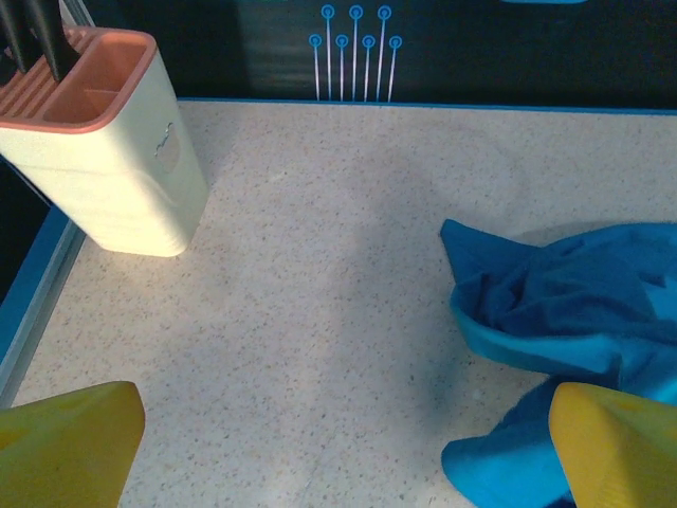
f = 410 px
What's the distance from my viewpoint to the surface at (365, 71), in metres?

Depth: 0.601 m.

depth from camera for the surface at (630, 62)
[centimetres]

56.9 cm.

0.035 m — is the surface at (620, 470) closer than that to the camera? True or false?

False

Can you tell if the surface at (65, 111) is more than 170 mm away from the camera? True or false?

True

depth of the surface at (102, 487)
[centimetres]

It's 8.0 cm away.

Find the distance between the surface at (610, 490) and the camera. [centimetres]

It's 7.4 cm away.

